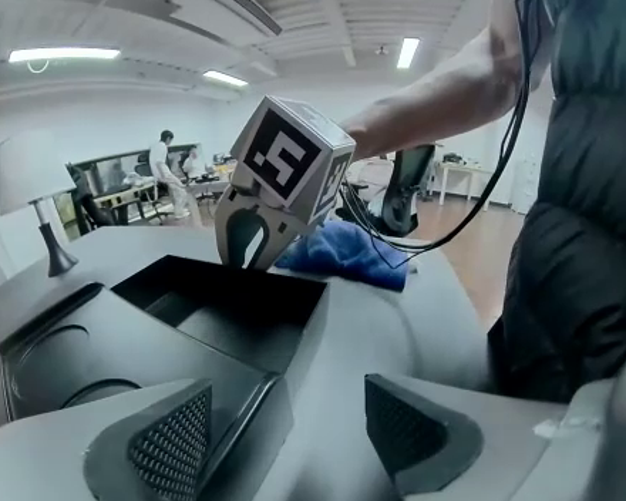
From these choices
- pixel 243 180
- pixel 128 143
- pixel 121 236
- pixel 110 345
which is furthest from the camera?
pixel 128 143

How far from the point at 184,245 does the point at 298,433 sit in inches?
18.14

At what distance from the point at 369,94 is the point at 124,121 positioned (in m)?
4.50

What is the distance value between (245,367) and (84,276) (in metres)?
0.52

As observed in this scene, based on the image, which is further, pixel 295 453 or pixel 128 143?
pixel 128 143

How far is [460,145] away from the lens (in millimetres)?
3890

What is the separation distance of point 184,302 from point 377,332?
25.8 centimetres

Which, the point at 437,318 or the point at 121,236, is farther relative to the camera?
the point at 121,236

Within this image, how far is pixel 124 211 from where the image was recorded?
4.707ft

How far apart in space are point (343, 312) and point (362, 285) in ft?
0.22

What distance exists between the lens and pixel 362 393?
0.548 feet

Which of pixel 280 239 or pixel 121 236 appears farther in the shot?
pixel 121 236

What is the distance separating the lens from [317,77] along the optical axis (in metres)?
3.78

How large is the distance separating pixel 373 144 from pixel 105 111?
4458 millimetres

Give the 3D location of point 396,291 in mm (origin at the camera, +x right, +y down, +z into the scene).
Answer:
(122, 58, 305)

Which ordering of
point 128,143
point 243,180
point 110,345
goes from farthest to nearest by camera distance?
point 128,143 > point 243,180 > point 110,345

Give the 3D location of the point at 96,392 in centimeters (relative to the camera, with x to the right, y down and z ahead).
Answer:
(-14.4, 9.6, 8.3)

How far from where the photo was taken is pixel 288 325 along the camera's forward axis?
23.8 centimetres

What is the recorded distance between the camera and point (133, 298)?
0.711 feet

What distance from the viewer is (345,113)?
3965 millimetres

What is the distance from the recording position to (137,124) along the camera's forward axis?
2.79 meters

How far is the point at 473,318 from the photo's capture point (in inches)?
9.83

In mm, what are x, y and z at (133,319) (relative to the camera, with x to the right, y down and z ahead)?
(-137, 52, 125)
